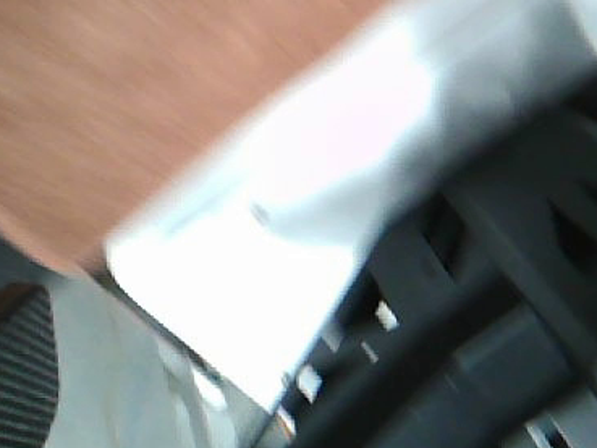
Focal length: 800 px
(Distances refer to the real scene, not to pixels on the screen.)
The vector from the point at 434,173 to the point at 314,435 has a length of 19.6 centimetres.
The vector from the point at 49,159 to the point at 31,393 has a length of 10.3 centimetres.
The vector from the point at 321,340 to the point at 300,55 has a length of 27.4 centimetres.
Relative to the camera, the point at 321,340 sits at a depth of 46.1 centimetres.
